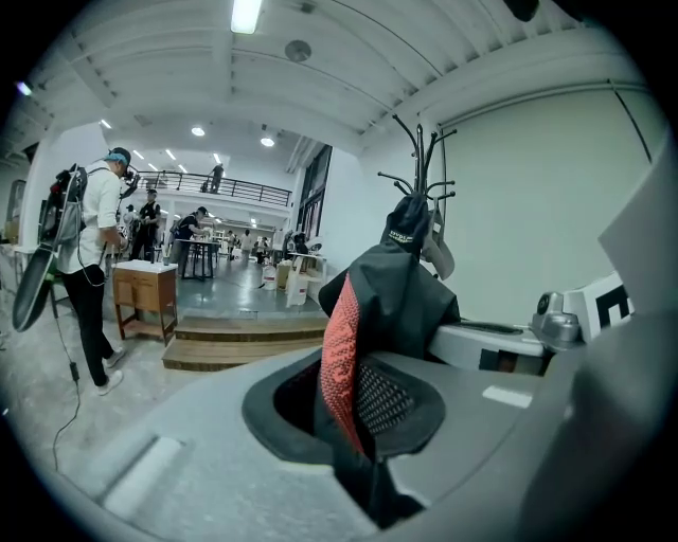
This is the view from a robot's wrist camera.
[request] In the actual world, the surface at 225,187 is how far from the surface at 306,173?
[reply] Roughly 10.5 feet in a straight line.
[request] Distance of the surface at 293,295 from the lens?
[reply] Somewhere near 7.4 feet.
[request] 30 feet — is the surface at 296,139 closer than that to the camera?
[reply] Yes
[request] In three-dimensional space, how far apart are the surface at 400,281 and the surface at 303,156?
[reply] Straight line: 21.5 feet.
